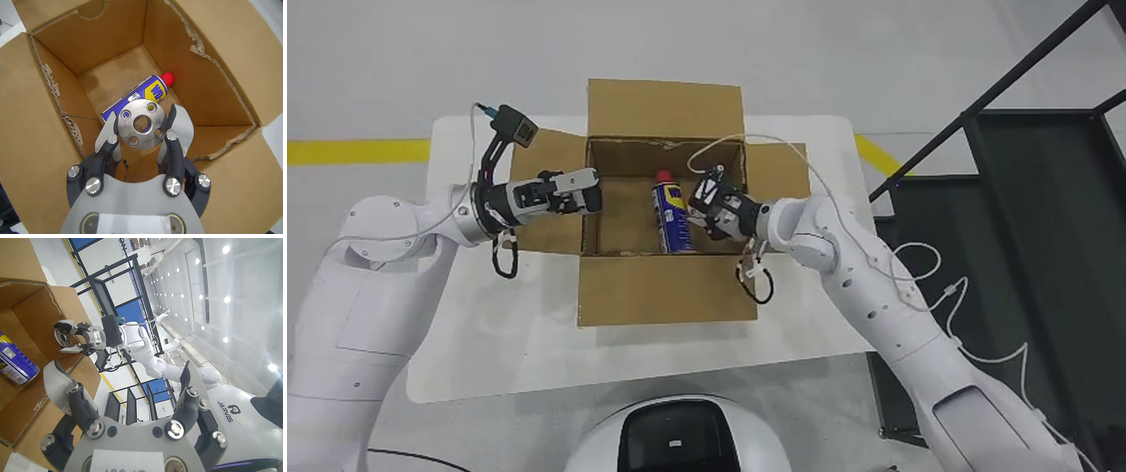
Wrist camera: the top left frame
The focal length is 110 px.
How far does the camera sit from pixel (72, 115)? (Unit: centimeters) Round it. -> 16 centimeters
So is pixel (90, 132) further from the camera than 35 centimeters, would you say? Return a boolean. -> false
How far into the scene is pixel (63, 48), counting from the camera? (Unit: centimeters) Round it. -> 20 centimeters
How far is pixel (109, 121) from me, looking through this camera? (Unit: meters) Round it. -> 0.11 meters
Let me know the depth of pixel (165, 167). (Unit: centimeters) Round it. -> 8 centimeters
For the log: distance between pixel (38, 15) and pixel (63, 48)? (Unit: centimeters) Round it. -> 6 centimeters
